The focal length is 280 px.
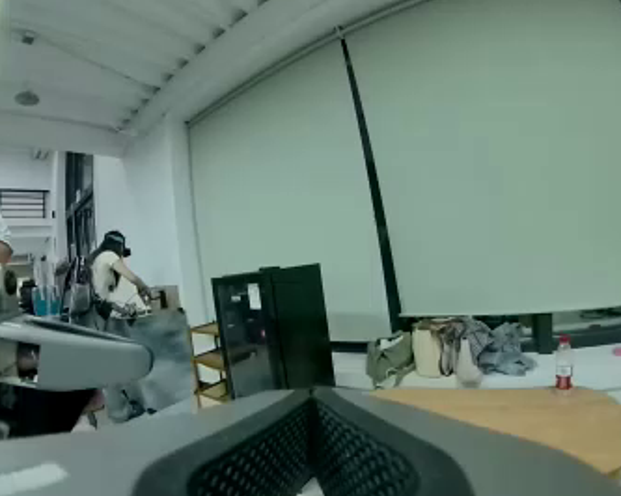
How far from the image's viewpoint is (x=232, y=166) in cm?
227.2

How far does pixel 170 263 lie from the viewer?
8.144ft

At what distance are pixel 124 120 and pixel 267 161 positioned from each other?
2119 mm

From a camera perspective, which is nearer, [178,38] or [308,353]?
[308,353]

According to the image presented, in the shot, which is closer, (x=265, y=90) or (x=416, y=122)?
(x=416, y=122)

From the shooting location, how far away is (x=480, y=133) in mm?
1305

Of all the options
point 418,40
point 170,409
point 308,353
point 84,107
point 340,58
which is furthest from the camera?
point 84,107

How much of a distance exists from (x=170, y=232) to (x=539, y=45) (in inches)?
119.38

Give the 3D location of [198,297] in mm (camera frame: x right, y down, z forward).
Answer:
(-1050, 464, 2516)

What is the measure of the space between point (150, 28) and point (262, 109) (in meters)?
1.108

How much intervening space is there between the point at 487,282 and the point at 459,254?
212 millimetres

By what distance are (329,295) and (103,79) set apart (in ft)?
9.029

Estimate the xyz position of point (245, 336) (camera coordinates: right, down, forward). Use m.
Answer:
(-0.288, 0.391, 1.192)

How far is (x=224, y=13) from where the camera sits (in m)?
1.727

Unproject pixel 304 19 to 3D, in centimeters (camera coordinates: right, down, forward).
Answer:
(-3.7, -153.6, 158.8)

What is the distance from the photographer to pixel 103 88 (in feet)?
6.965

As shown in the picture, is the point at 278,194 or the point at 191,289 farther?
the point at 191,289

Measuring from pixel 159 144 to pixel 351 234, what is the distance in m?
2.177

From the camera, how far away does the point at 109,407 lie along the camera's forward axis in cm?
172.7

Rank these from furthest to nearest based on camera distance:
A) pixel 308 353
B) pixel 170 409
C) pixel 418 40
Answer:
pixel 170 409, pixel 418 40, pixel 308 353

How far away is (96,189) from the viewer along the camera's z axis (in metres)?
3.603

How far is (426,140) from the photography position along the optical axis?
147.7 cm

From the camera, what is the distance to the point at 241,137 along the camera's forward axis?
2.209 m
